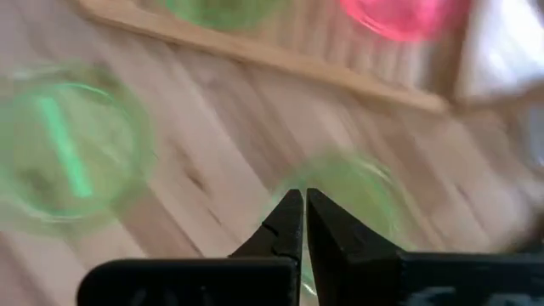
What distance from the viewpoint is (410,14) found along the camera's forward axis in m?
0.31

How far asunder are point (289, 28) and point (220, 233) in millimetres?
223

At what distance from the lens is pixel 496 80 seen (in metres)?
0.32

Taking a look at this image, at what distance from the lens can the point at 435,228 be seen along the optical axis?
0.31 meters

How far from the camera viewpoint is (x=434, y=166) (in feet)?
1.01

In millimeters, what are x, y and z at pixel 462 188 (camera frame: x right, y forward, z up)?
(212, 313, -41)

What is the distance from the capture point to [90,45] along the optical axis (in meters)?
0.26

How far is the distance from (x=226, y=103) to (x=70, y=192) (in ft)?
0.56

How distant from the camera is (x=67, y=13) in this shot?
261 millimetres

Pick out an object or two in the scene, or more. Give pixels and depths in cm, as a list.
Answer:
- green plate (357,200): 29.6 cm

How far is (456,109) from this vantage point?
0.945 feet

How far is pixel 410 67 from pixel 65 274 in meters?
0.41

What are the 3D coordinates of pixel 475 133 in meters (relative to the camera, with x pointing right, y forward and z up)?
(0.230, 0.317, 0.023)

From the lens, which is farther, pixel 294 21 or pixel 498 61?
pixel 498 61

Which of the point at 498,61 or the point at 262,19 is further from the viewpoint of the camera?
the point at 498,61

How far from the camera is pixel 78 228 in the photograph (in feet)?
0.85

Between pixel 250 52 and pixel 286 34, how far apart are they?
0.05 metres

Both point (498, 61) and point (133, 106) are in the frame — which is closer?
point (133, 106)
